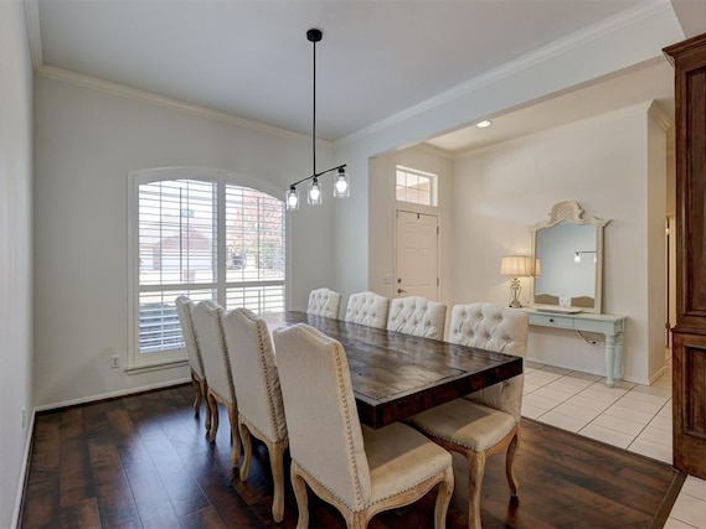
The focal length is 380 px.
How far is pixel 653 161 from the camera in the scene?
4038 millimetres

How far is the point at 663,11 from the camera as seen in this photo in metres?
2.38

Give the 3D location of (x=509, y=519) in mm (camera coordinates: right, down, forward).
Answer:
(804, 1313, 1932)

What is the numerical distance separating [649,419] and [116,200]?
511 cm

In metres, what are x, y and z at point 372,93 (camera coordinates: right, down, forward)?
(0.20, -1.68, 3.71)

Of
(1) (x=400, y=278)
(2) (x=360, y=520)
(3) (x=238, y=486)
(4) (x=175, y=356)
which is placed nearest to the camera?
(2) (x=360, y=520)

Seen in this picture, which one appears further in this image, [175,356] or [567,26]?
[175,356]

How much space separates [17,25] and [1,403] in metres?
2.03

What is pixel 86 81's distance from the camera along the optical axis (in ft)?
11.2

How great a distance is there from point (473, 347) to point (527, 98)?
2.13 m

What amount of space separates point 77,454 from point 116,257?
173 cm

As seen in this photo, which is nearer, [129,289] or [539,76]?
[539,76]

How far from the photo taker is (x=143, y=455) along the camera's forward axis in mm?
2605

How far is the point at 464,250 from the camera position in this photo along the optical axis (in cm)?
573

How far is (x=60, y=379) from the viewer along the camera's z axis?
3.35 meters

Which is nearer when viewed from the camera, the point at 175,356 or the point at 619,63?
the point at 619,63

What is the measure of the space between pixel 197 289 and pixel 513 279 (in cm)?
396

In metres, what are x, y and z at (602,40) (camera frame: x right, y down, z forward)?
(1.76, -1.58, 2.64)

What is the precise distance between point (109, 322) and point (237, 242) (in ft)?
4.87

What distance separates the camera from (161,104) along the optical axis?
3.86m

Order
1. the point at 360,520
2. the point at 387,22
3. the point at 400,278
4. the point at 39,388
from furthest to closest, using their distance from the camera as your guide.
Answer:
the point at 400,278 > the point at 39,388 > the point at 387,22 > the point at 360,520

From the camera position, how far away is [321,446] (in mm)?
1523

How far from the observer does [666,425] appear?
297cm
